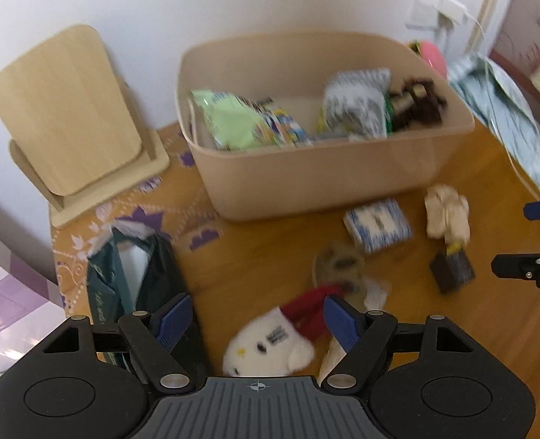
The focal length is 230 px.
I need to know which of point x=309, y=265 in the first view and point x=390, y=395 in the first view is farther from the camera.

point x=309, y=265 in the first view

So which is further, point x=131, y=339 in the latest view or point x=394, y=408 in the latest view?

point x=131, y=339 in the latest view

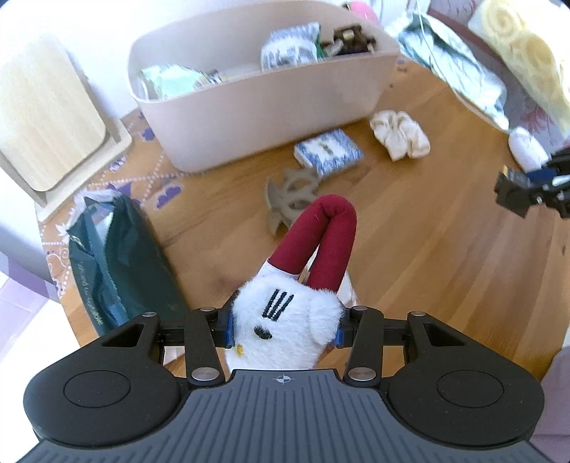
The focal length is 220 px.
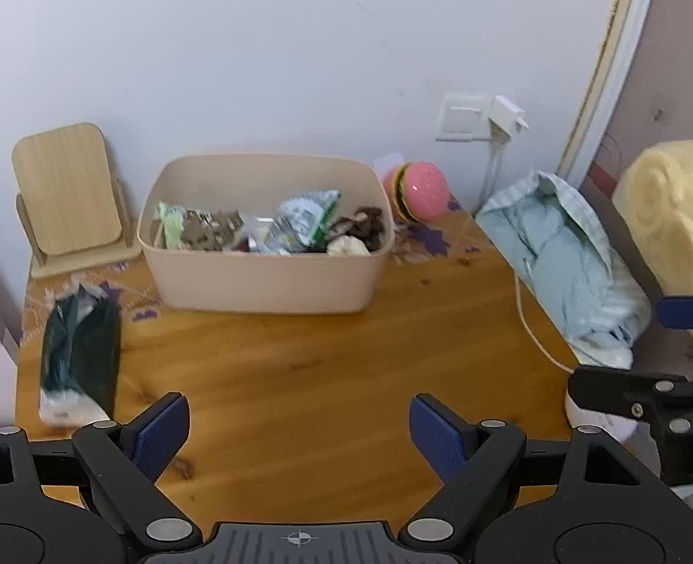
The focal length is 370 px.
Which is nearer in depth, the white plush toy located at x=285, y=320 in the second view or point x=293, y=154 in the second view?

the white plush toy located at x=285, y=320 in the second view

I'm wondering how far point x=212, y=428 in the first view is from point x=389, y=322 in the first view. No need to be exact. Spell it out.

three inches

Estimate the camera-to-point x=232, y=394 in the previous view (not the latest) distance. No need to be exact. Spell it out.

two inches

